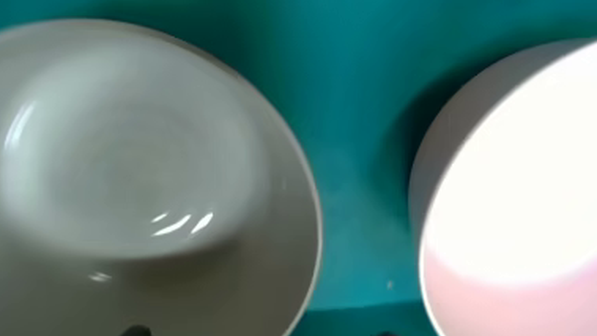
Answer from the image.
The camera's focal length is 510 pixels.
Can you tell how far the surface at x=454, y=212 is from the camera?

Approx. 19.3 centimeters.

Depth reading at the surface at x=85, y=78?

Approx. 16.4 centimeters.

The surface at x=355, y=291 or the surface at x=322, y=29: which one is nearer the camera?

The surface at x=322, y=29.

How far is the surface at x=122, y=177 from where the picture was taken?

Approx. 18.0 centimeters.

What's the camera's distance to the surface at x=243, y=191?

Approx. 18.4 centimeters.

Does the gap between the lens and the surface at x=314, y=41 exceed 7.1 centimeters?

Yes.

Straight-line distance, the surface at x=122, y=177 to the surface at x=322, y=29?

Approx. 8.7 centimeters.

